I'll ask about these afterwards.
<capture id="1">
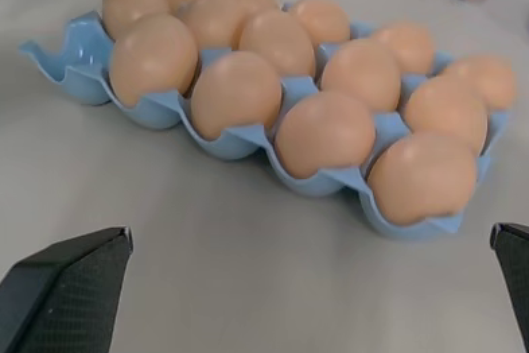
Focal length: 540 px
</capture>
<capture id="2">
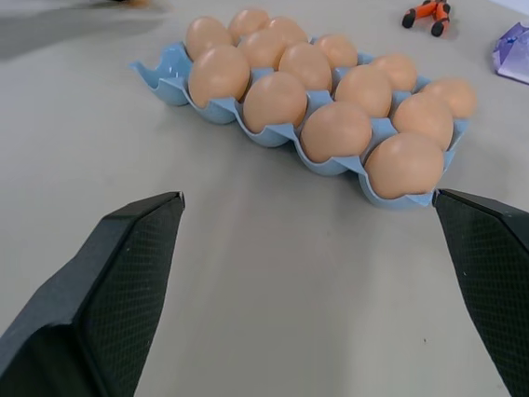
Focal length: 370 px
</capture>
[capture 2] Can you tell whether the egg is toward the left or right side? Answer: Right.
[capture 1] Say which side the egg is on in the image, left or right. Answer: Right.
